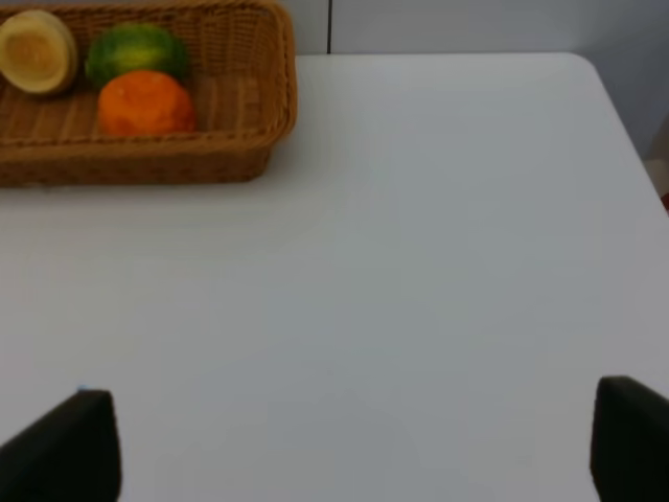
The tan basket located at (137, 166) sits 50.0 cm from the camera.
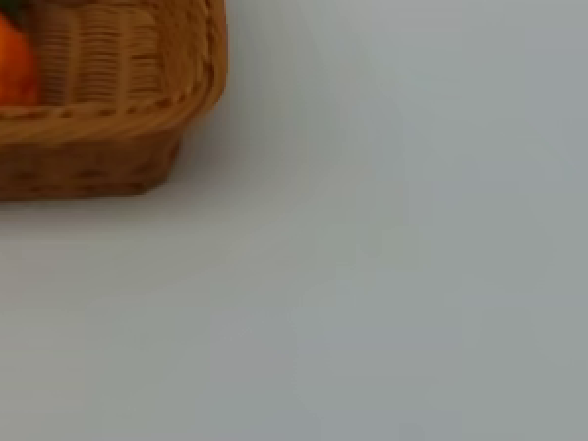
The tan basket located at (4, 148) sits 48.3 cm from the camera.
